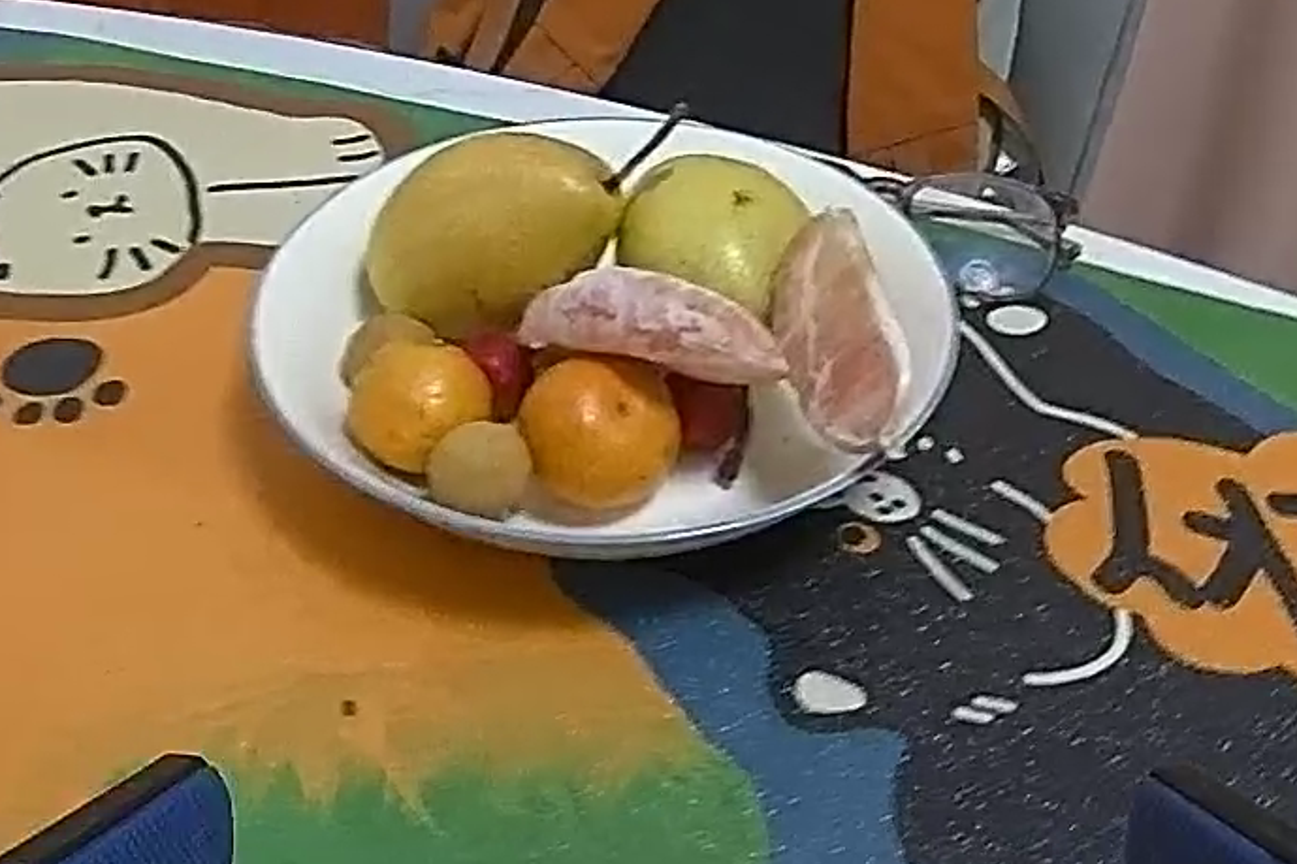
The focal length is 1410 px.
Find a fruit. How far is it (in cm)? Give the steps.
Location: (490, 223)
Endpoints: (384, 307), (585, 151)
Apparent span = √((585 - 384)² + (307 - 151)²) = 254 px
Physical span ≈ 7.8 cm
Depth = focal length × physical span / apparent span = 1410 × 7.8 / 254 = 43.3 cm
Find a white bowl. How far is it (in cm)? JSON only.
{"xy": [311, 300], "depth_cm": 42.6}
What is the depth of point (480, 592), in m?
0.378
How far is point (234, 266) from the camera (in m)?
0.493
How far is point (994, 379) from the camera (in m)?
0.452
